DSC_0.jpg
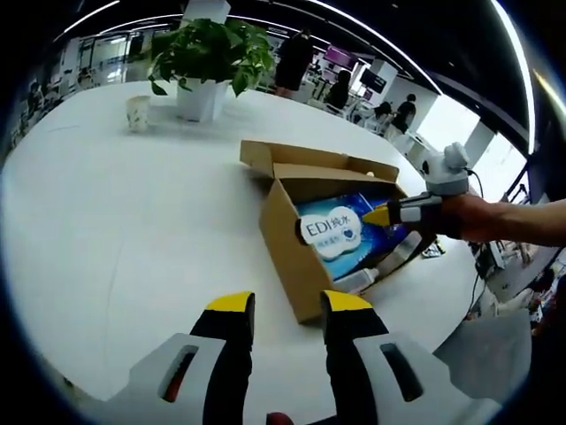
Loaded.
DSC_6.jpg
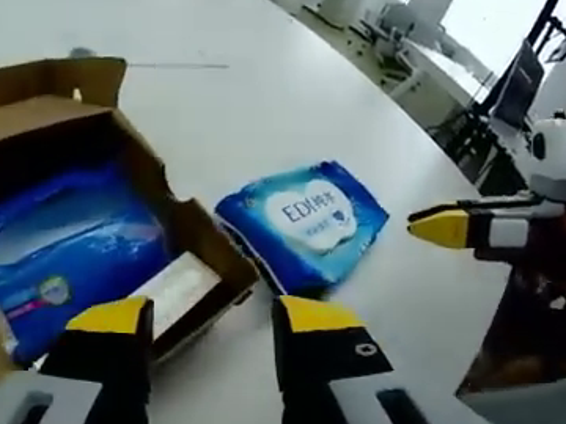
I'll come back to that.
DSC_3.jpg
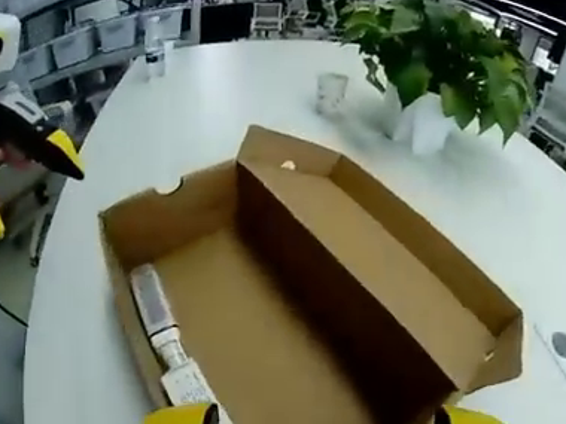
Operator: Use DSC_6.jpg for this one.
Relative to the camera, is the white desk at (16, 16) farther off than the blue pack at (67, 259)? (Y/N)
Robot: Y
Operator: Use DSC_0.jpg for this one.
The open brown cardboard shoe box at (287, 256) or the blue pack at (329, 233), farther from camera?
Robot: blue pack
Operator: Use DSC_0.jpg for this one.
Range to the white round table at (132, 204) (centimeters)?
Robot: 21.1
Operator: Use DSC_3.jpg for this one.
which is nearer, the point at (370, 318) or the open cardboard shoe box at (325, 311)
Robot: point at (370, 318)
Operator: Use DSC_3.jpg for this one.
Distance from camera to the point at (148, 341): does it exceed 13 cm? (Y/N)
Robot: Y
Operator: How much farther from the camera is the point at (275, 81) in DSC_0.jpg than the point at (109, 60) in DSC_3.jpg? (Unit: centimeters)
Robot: 72.3
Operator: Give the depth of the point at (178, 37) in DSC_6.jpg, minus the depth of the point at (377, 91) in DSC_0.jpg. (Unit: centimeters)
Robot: -263.3
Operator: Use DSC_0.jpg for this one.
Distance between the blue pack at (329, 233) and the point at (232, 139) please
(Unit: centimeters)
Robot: 32.3
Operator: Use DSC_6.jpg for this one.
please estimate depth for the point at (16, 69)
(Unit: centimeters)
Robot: 22.8
